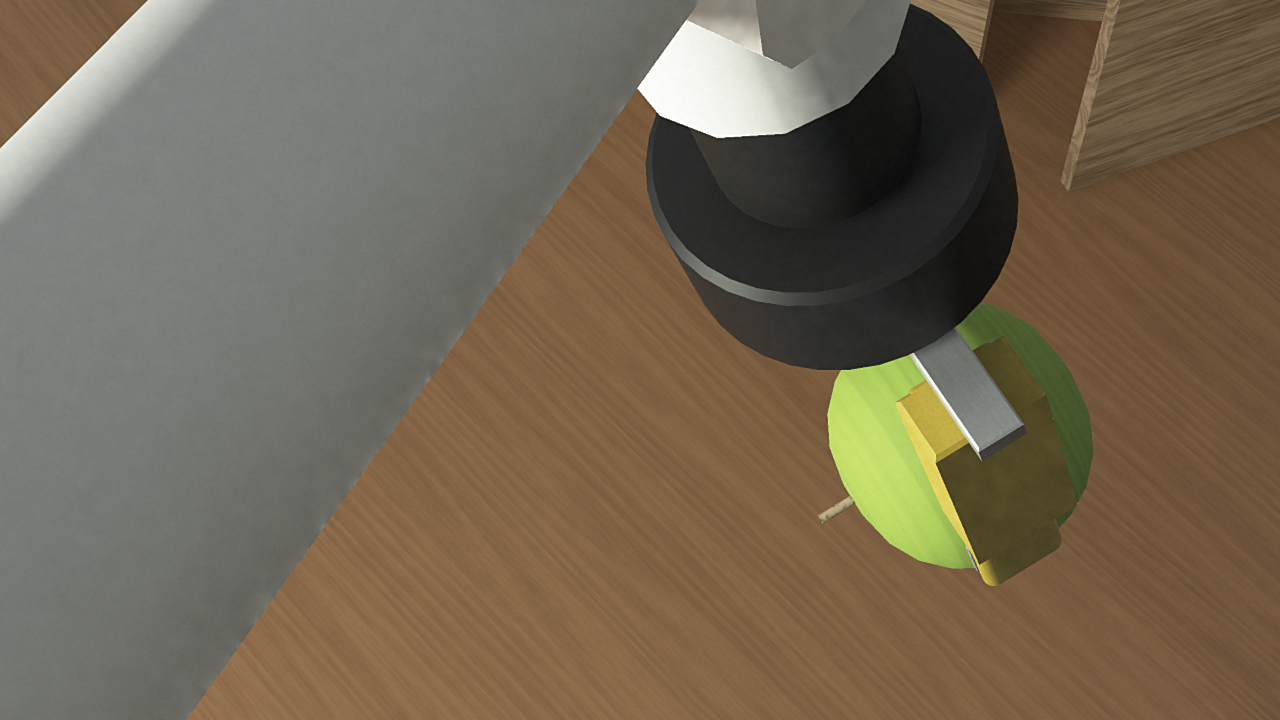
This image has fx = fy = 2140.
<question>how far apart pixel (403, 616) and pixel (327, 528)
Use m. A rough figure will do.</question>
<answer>0.1 m</answer>
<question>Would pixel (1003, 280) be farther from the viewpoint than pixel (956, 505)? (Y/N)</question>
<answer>Y</answer>
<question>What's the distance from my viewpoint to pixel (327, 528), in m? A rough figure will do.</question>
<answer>Somewhere near 1.6 m.</answer>
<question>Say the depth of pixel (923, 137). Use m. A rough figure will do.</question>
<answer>It's about 0.4 m away.</answer>
